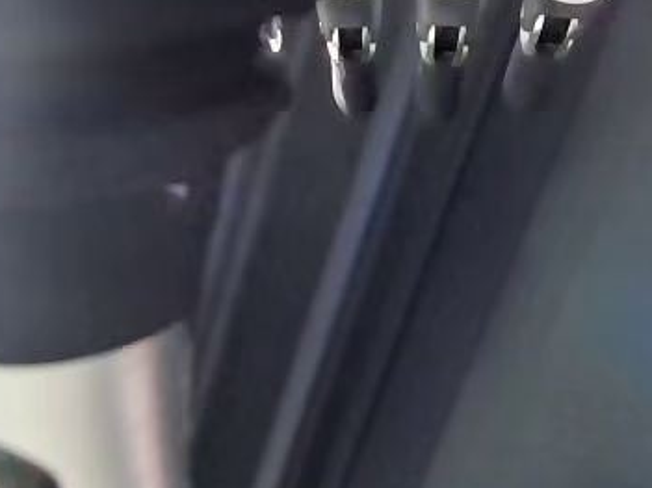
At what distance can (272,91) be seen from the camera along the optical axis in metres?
0.061

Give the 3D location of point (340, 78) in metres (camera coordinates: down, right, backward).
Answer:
(-0.051, 0.005, -0.172)

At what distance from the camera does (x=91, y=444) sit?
2.70 inches

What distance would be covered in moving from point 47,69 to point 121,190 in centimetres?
1.3

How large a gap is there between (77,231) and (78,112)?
1.2 centimetres

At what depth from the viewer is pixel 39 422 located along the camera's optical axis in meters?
0.066

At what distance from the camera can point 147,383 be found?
6.8 centimetres

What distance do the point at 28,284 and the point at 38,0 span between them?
0.028 meters

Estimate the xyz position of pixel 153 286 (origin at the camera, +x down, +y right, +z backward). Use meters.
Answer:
(0.005, -0.019, -0.063)

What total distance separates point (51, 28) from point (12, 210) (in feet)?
0.058

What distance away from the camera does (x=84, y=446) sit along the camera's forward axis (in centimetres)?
6.9

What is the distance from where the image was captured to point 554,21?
127mm

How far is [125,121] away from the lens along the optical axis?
2.05 inches

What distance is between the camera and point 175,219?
2.39 inches

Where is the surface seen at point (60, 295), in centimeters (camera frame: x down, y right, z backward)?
(0.5, -2.7, -5.9)

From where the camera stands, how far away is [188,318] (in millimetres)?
69
